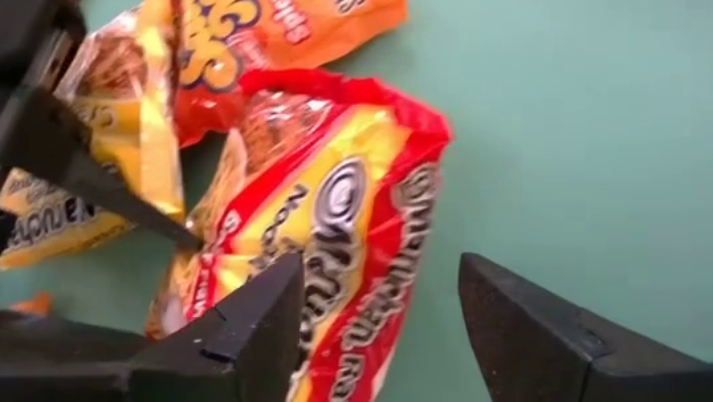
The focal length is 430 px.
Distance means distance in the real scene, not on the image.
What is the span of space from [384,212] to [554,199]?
0.070 metres

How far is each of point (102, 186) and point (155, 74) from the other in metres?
0.057

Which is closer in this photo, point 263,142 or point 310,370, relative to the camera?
point 310,370

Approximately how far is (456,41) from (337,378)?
14.5 cm

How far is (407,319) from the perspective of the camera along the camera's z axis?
0.532 ft

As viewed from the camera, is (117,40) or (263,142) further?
(117,40)

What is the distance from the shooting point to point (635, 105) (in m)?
0.153

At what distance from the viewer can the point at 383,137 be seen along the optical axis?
0.128 m

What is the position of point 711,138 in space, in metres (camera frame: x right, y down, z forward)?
(0.115, -0.020, 0.141)

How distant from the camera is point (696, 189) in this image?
0.453 ft

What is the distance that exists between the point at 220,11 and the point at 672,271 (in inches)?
8.04

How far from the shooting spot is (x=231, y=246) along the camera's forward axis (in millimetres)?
152

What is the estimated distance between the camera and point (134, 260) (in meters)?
0.226

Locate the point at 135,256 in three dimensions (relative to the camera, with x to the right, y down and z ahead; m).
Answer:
(-0.117, 0.029, 0.227)

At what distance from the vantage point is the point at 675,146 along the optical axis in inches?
5.68

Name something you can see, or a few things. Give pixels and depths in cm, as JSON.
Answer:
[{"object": "orange packet", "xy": [272, 20], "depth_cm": 19.2}]

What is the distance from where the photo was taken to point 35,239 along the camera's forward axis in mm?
211
